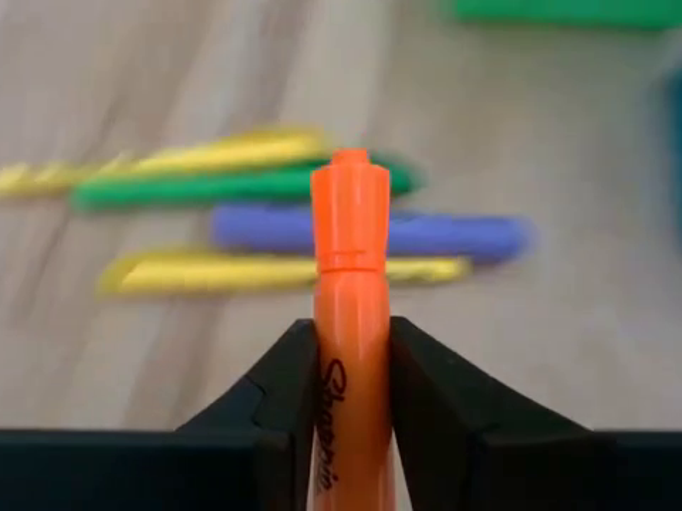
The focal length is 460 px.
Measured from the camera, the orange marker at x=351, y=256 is 9 centimeters away.
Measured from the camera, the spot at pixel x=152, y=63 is 20 centimeters away.
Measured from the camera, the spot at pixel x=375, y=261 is 10 centimeters away.
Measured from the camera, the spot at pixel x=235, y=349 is 16 centimeters away.
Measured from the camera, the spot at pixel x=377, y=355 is 9 centimeters away.
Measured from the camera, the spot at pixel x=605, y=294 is 19 centimeters away.
